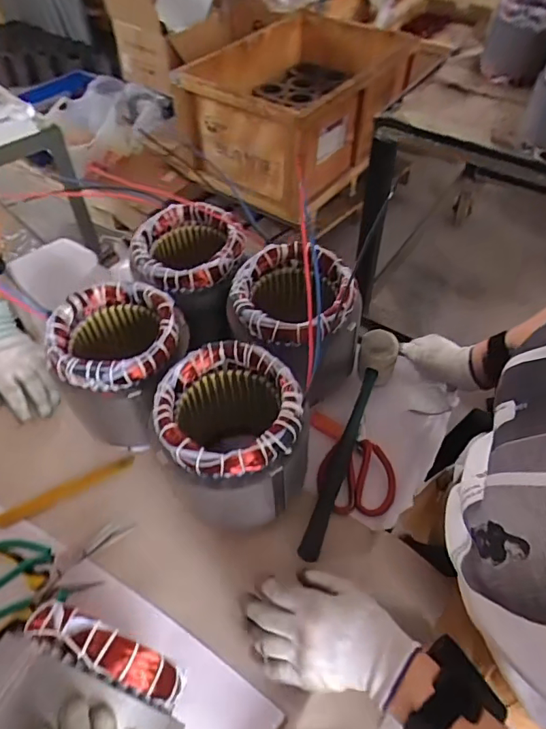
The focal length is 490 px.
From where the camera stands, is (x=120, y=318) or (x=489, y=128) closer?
(x=120, y=318)

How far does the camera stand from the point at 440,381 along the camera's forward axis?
63.9 cm

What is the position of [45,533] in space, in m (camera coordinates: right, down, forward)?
(-0.253, 0.187, 0.540)

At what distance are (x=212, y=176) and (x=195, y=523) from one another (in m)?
2.111

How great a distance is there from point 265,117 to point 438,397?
76.46 inches

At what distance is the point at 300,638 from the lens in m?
0.415

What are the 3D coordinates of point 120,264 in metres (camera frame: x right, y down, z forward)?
(-0.270, -0.177, 0.864)

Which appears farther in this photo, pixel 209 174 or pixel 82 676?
pixel 209 174

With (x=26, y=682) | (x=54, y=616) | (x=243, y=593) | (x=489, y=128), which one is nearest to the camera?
(x=26, y=682)

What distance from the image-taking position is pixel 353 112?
2.298 m

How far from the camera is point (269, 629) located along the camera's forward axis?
432 mm

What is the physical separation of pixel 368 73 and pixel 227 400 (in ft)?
7.571

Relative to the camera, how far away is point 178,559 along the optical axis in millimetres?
511

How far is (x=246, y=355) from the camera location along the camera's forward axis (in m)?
0.504

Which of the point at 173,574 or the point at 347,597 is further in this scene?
the point at 173,574

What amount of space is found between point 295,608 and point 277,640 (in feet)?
0.099

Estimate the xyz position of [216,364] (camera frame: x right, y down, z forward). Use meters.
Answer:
(-0.060, 0.000, 0.509)

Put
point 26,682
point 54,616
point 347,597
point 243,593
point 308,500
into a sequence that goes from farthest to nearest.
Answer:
point 308,500, point 243,593, point 347,597, point 54,616, point 26,682

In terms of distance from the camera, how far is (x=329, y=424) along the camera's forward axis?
631 millimetres

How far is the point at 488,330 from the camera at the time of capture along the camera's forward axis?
2.113 meters

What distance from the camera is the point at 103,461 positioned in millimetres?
619

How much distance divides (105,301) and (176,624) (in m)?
0.362

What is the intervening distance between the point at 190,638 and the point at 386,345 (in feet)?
1.296
